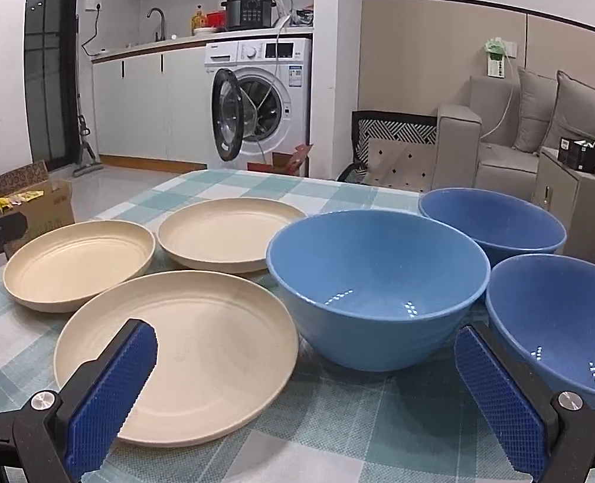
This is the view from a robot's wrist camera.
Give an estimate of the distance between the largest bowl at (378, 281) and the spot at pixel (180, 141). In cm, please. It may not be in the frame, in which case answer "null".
218.4 cm

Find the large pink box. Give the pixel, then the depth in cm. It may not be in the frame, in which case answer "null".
null

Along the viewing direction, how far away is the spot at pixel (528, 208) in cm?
37.4 cm

